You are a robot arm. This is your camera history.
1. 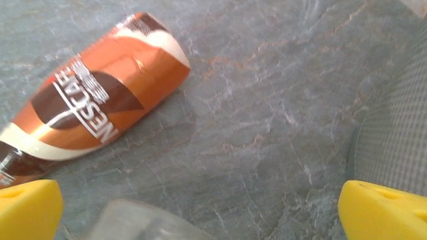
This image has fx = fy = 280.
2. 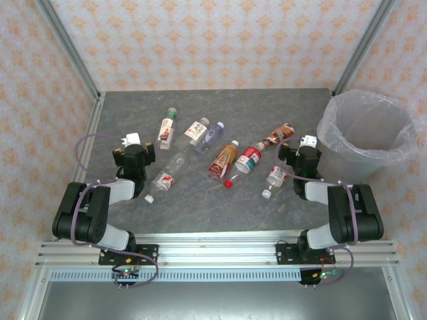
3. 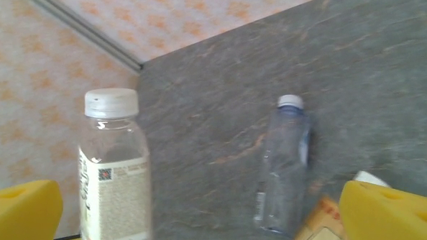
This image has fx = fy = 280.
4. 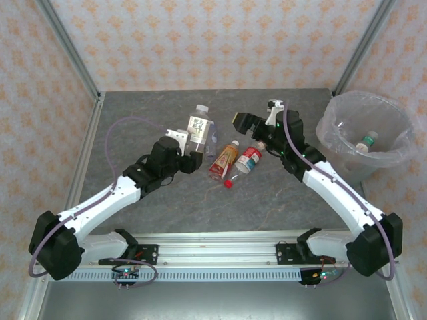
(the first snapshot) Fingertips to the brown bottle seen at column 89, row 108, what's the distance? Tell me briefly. My estimate: 9.1 cm.
